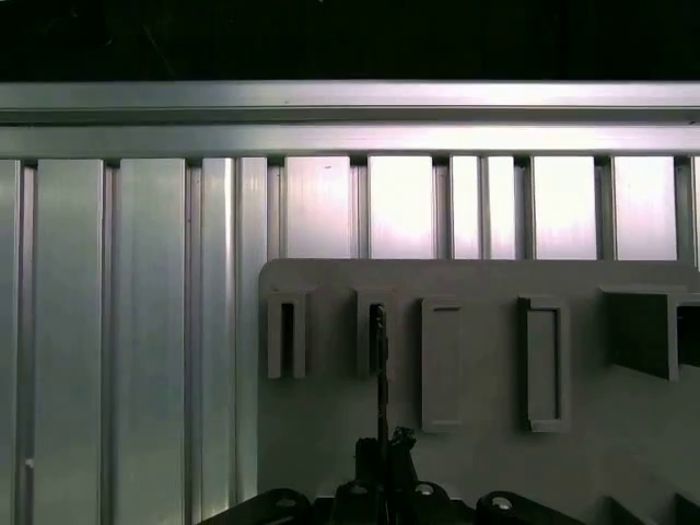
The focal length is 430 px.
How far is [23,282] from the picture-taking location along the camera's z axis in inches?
8.02

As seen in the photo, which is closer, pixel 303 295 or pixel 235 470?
pixel 303 295

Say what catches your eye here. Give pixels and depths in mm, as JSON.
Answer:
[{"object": "ram", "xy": [380, 373], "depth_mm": 148}]

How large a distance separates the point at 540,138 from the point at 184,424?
0.219 m

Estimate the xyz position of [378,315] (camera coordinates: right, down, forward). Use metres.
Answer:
(0.012, 0.020, 0.176)

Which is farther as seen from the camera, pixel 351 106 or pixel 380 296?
pixel 351 106

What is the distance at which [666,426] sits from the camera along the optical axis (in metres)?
0.200

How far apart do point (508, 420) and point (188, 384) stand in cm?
15.0

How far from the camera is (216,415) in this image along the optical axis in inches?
7.98

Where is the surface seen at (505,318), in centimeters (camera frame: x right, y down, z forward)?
(7.2, 2.4, 20.0)

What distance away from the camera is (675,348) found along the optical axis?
6.39 inches

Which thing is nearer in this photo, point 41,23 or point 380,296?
point 380,296

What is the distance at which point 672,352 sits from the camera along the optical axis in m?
0.162

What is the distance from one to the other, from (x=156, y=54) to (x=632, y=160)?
1.017 metres

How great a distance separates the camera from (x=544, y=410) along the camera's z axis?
0.620ft

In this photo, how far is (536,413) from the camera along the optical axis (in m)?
0.189

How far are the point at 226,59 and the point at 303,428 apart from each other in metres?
0.947

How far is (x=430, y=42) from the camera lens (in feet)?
3.131
